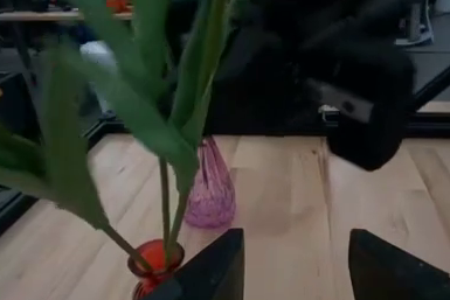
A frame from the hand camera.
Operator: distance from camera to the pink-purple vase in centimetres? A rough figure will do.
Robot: 45
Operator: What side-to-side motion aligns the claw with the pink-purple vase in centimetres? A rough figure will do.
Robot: left: 8
